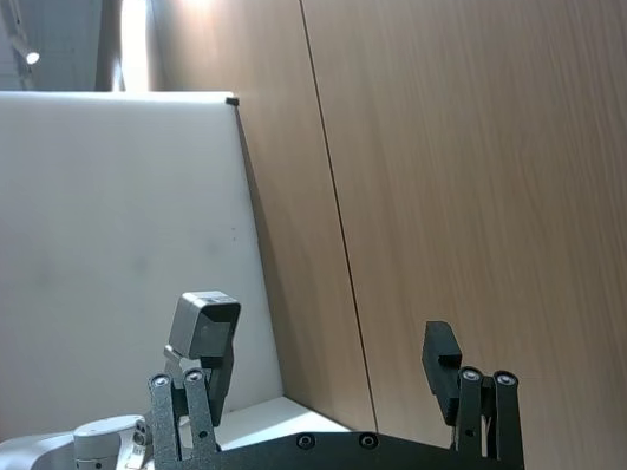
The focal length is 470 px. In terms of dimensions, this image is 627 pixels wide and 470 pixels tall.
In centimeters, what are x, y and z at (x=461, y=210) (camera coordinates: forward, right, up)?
(49.7, 15.6, 2.6)

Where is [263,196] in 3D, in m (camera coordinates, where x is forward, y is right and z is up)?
(0.968, -0.104, 0.080)

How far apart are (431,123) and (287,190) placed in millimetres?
395

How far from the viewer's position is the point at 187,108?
0.982 m

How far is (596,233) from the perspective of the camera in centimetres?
37.4

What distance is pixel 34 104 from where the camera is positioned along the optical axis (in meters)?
0.845

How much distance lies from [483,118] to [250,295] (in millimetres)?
687

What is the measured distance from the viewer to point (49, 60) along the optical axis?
334.5cm

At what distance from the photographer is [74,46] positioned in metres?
3.356

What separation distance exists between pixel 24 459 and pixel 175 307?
0.566 m

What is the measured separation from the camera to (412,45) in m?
0.524

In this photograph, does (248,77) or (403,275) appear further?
(248,77)

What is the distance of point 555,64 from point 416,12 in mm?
186

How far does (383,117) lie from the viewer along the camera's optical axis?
1.931 feet

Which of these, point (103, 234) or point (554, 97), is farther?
point (103, 234)

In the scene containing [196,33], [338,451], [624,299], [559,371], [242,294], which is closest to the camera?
[338,451]

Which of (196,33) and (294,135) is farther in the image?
(196,33)

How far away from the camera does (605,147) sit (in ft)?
1.180

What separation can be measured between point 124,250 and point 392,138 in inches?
23.20

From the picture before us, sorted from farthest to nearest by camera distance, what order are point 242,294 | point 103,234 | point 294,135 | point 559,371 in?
1. point 242,294
2. point 103,234
3. point 294,135
4. point 559,371

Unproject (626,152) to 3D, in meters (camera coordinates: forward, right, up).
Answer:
(0.347, 0.231, 0.061)

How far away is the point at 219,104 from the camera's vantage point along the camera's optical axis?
3.332 ft

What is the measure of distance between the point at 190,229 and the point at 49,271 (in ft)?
0.906
